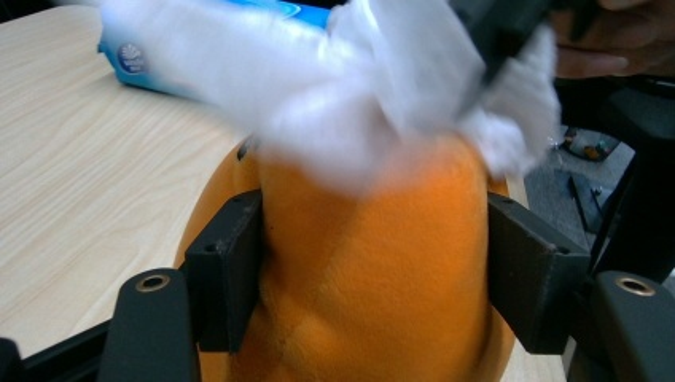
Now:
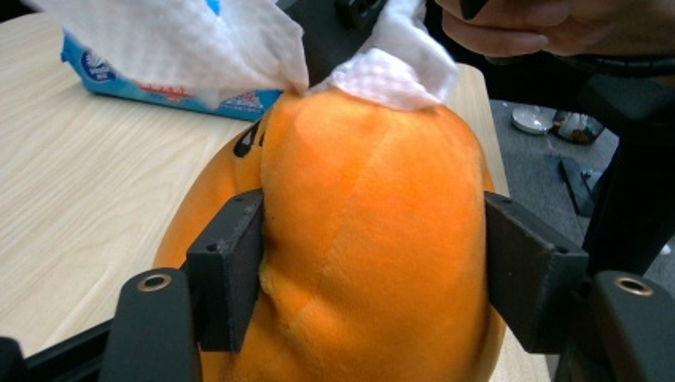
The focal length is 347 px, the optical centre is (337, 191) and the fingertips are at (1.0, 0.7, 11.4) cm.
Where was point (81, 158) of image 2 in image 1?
[114, 145]
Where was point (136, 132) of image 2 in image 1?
[165, 124]
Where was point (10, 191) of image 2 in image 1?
[48, 173]
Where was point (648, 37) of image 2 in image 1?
out of view
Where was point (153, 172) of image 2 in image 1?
[182, 163]
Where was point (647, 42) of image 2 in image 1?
out of view
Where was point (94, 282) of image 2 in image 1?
[128, 264]
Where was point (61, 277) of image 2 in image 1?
[96, 258]
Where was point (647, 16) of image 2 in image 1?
out of view
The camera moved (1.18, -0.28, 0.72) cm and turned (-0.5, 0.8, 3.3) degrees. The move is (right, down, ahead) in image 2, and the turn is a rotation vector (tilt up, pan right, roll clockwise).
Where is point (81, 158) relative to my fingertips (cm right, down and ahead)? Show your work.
Match in image 1: (114, 145)
Lens distortion: small
Corrected for the turn = (114, 145) rotated by (0.5, -0.8, -3.3) degrees = (104, 155)
Disparity in x = 104 - 81 = 23 px
Pixels from centre = 104 - 337 = -233 px
Depth = (focal length * move right - pixels from centre * move ahead) / disparity = (347 * 1.18 - (-233) * 0.72) / 23 = (409.46 - (-167.76)) / 23 = 577.22 / 23 = 25.1 cm
Right of the camera ≈ -18.7 cm
Down from the camera ≈ -2.4 cm
From the fingertips = (right, down, depth) - fingertips = (-18.7, -2.4, 25.1) - (1.0, 0.7, 11.4) = (-19.7, -3.1, 13.7) cm
Between the fingers? no
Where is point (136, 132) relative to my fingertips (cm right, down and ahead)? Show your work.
Match in image 1: (165, 124)
Lens distortion: small
Corrected for the turn = (165, 124) rotated by (0.5, -0.8, -3.3) degrees = (155, 131)
Disparity in x = 155 - 136 = 19 px
Pixels from centre = 155 - 337 = -182 px
Depth = (focal length * move right - pixels from centre * move ahead) / disparity = (347 * 1.18 - (-182) * 0.72) / 19 = (409.46 - (-131.04)) / 19 = 540.5 / 19 = 28.4 cm
Right of the camera ≈ -16.6 cm
Down from the camera ≈ -4.8 cm
From the fingertips = (right, down, depth) - fingertips = (-16.6, -4.8, 28.4) - (1.0, 0.7, 11.4) = (-17.6, -5.5, 17.0) cm
Between the fingers? no
